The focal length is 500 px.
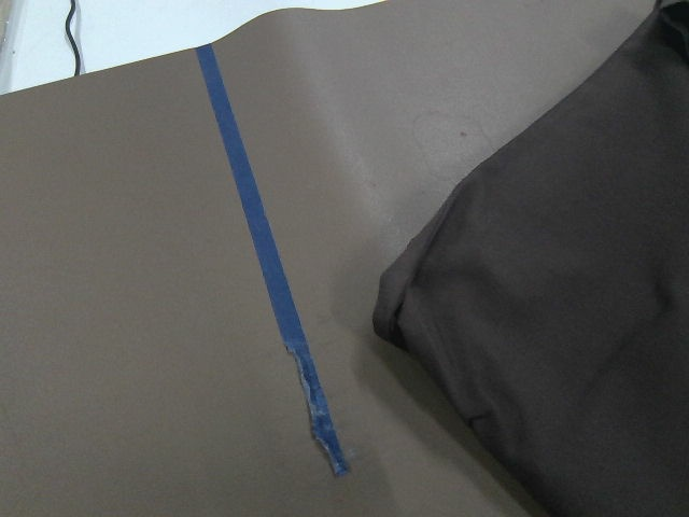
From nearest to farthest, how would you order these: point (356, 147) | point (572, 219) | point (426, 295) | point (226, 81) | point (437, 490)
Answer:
point (437, 490), point (426, 295), point (572, 219), point (356, 147), point (226, 81)

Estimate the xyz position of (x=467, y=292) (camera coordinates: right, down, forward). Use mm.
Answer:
(58, 15, 235)

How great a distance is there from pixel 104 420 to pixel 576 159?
0.860ft

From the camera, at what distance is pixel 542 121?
27.8 centimetres

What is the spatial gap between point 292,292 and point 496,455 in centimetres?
11.3

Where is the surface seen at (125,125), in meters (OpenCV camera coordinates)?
(-0.124, -0.077, 0.282)

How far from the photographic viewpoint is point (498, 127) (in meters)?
0.279

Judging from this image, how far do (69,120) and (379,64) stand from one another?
18.2 cm

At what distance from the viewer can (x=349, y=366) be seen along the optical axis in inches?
8.70

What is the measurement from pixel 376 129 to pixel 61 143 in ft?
0.572

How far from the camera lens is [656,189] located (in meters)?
0.259

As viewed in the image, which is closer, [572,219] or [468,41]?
[572,219]

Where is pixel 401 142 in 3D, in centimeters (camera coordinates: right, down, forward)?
(3.1, -6.5, 27.5)

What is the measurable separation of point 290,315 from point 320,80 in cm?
14.6

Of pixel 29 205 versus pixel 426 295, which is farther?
pixel 29 205

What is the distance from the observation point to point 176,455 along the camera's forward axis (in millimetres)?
206

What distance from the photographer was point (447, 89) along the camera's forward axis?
0.291 metres

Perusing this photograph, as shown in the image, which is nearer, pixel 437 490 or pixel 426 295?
pixel 437 490

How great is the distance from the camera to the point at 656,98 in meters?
0.286

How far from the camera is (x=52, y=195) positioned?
0.262 meters

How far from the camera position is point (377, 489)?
200mm

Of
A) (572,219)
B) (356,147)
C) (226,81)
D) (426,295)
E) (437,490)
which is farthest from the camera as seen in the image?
(226,81)

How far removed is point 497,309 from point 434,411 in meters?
0.056
